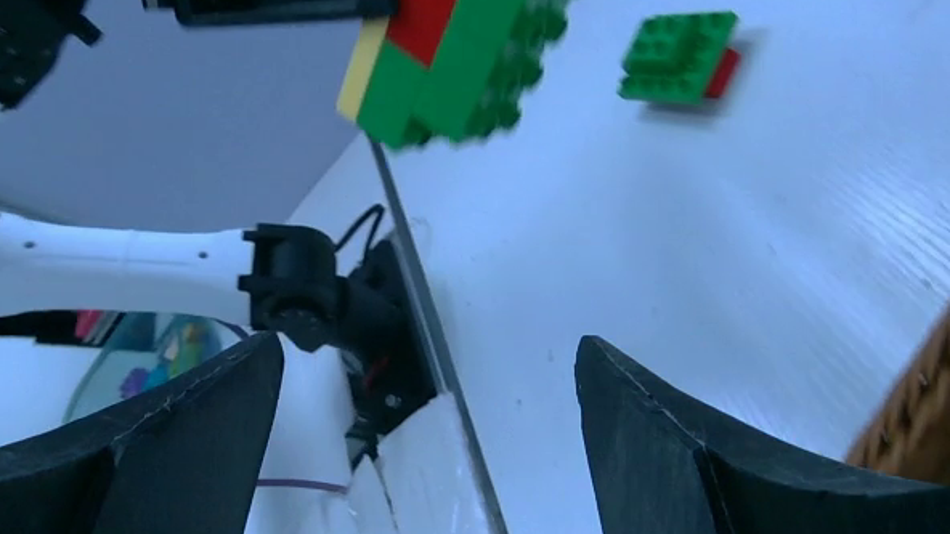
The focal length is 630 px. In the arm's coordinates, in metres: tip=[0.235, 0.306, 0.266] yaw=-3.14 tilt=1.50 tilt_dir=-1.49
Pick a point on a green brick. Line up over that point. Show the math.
Green brick: pixel (677, 50)
Spot straight below the gripper: (815, 515)
Offset right in the image ≈ 0.017 m (measured in the arm's xy plane; from this camera angle, the point appears left of the landing spot)
Offset up in the image ≈ 0.275 m
Image right, in the arm's axes = (cos(yaw), sin(yaw)) = (cos(-3.14), sin(-3.14)) = (-1.000, -0.002)
Image up, in the arm's axes = (-sin(yaw), cos(yaw)) = (0.002, -1.000)
Move = offset right · image right + offset up · image up = 0.017 · (-1.000, -0.002) + 0.275 · (0.002, -1.000) = (-0.016, -0.275) m
Goal = tip + move = (0.235, 0.306) + (-0.016, -0.275) = (0.219, 0.031) m
Distance to move = √((-0.016)² + (-0.275)²) = 0.275 m
Lined up already (within 0.02 m)? 0.275 ≥ 0.02, so no
